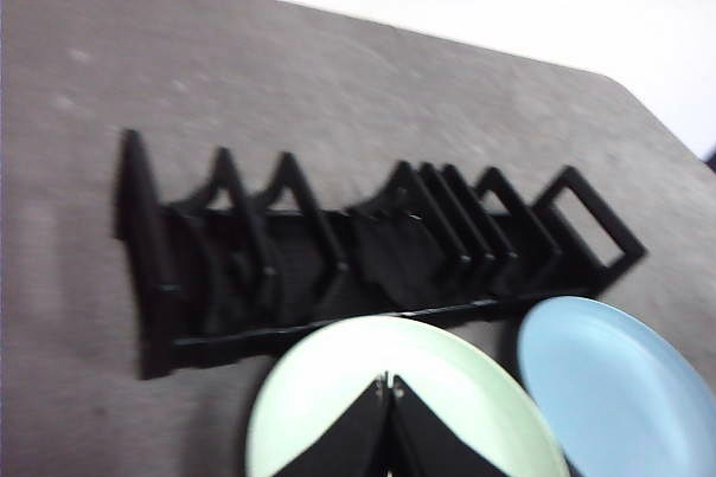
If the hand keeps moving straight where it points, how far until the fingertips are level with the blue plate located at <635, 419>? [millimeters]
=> 261 mm
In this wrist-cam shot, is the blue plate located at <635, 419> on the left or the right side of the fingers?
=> Right
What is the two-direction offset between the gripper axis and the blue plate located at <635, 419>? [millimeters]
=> Right by 202 mm; down by 187 mm
